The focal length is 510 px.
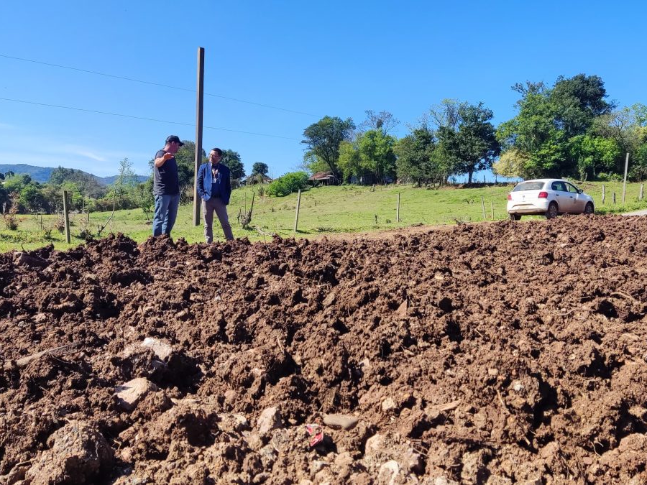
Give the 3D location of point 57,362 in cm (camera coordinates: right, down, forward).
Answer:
(-165, 75, 330)

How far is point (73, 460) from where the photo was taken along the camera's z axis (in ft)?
7.68

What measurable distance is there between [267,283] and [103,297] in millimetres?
1436

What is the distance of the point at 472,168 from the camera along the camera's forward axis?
52.3 meters

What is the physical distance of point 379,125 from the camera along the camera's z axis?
78.2 meters

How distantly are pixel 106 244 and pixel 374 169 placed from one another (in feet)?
212

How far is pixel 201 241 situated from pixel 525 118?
5133 centimetres

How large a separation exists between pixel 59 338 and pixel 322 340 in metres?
1.93

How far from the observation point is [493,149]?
55.7 m

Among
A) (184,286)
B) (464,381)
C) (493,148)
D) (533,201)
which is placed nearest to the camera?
(464,381)

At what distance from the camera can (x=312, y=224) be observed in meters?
19.4

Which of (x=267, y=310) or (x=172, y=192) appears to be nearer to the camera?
(x=267, y=310)

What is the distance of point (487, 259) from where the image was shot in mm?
5933

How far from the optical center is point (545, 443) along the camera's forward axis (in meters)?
2.55

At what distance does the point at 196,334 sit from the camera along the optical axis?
3.88 m

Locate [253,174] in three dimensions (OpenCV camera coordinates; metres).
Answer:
(-3.30, -3.21, 24.49)

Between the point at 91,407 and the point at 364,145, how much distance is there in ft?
231

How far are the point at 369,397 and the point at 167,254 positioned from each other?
4.10 m

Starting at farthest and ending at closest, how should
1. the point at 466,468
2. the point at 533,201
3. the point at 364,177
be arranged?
the point at 364,177 → the point at 533,201 → the point at 466,468

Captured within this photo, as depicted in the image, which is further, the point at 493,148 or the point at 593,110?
the point at 593,110

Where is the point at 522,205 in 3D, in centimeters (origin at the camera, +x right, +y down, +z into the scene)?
(656, -121, 1639)

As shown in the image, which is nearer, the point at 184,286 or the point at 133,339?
the point at 133,339

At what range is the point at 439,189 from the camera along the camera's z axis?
49.3 meters
